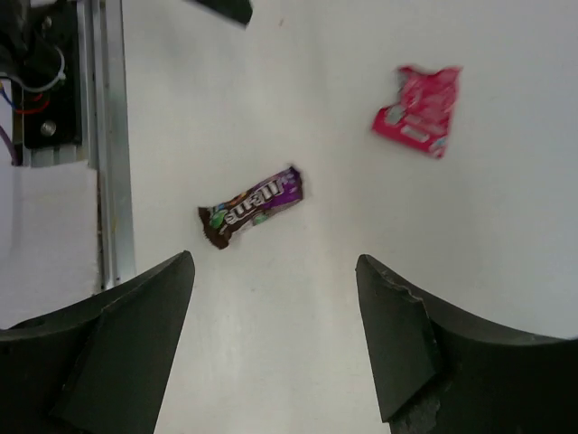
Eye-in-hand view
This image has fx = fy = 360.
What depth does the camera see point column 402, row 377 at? 9.2 centimetres.
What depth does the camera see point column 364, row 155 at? 41.4 centimetres.
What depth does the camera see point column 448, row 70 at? 40.0 centimetres.
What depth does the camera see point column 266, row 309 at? 39.2 centimetres.
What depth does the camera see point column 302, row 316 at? 38.9 centimetres.
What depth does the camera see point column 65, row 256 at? 41.7 centimetres.
